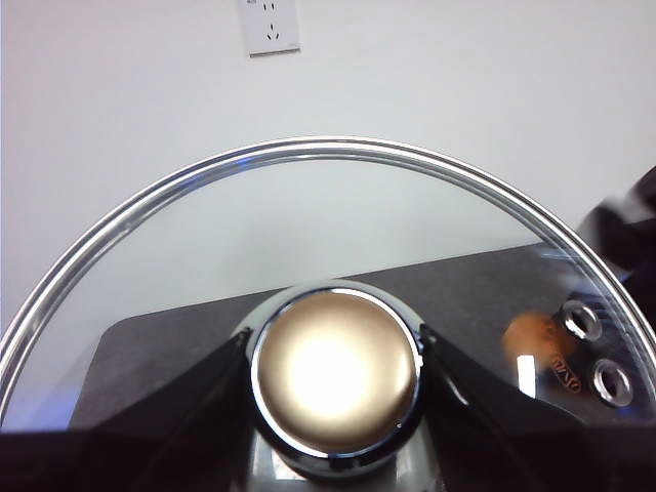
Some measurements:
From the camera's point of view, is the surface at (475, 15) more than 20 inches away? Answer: yes
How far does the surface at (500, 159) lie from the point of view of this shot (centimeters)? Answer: 94.0 centimeters
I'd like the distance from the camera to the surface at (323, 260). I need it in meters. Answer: 0.966 meters
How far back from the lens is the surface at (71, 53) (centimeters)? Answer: 73.6 centimeters
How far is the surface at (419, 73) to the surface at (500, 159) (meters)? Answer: 0.252 meters
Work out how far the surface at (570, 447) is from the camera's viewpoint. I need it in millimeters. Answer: 58 millimeters
